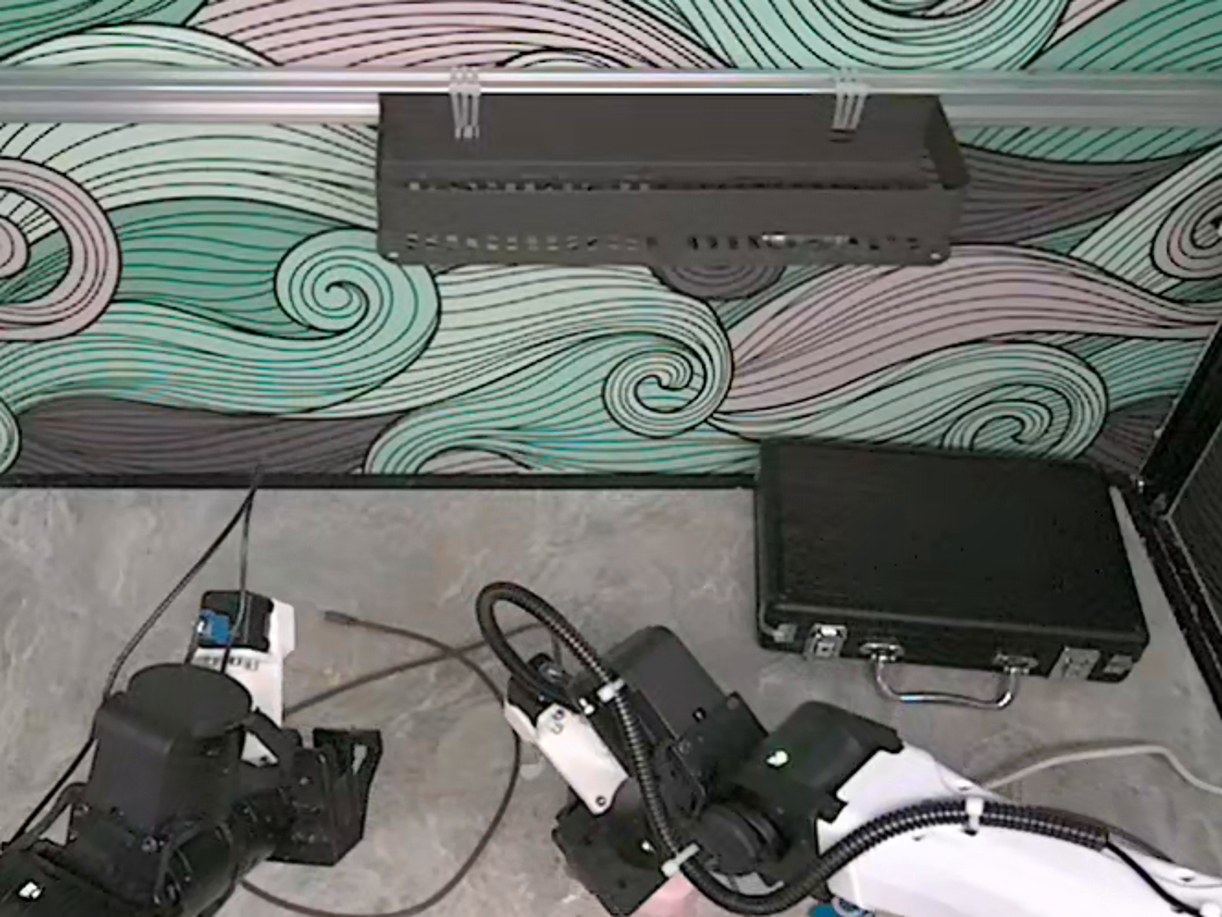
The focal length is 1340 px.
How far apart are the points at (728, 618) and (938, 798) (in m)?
0.591
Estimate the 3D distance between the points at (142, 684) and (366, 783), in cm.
18.9
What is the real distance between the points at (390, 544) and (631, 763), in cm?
55.2
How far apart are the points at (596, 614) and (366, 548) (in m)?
0.214
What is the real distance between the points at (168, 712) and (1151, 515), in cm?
104.7
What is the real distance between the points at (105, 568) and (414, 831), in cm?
38.3
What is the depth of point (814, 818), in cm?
58.3
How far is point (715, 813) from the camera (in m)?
0.624
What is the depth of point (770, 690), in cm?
109.6
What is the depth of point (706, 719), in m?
0.664
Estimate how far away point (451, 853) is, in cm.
99.6
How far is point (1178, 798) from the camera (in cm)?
102.4
